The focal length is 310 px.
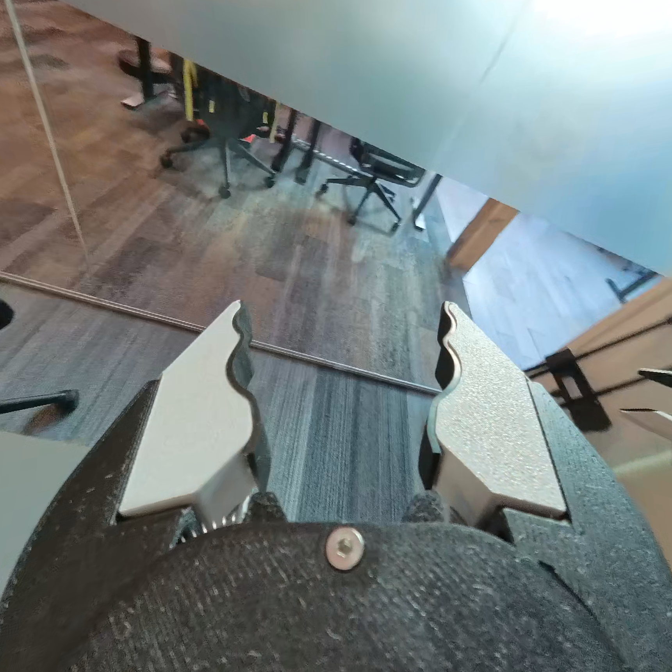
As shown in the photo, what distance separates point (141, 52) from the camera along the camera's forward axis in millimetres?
2205

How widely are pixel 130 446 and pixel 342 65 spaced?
2.805ft

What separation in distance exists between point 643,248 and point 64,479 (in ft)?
4.685

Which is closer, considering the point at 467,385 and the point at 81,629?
the point at 81,629

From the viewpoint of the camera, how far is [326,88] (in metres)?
0.704

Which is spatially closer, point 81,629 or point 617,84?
point 81,629

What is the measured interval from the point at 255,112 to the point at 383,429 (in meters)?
1.699

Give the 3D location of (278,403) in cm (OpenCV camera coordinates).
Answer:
(-22.9, 27.5, 130.0)

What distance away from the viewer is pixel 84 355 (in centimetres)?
116.9

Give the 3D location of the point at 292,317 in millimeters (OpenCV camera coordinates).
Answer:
(-212, -96, 1603)

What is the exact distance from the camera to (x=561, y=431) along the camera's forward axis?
72 mm

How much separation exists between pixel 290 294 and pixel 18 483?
1403mm

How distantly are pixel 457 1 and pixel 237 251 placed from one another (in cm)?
140.9

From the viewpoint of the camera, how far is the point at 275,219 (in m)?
2.050

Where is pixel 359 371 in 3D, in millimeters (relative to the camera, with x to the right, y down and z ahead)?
(121, 166, 1510)

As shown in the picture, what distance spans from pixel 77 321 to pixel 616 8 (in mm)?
1738

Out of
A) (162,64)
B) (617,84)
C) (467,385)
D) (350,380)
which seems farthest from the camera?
(162,64)

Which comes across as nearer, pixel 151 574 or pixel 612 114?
pixel 151 574

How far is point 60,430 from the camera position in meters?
1.015

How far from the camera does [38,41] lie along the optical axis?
2.357m

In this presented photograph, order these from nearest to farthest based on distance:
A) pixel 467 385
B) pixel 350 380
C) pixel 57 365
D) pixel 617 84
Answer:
pixel 467 385, pixel 617 84, pixel 57 365, pixel 350 380

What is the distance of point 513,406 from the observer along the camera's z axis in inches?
3.10

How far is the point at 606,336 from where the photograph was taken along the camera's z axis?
1145 millimetres
